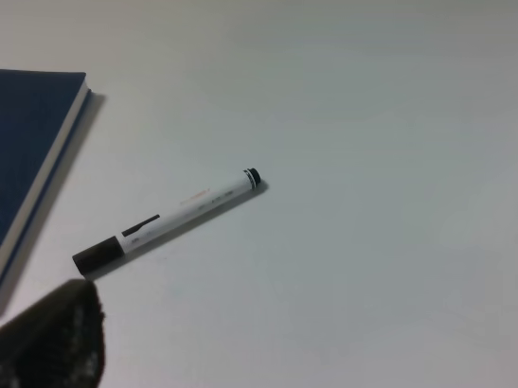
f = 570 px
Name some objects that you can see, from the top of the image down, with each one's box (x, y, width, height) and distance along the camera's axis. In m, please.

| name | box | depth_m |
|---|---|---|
| dark blue book | [0, 70, 89, 212] | 0.470 |
| white marker pen | [73, 168, 188, 107] | 0.394 |

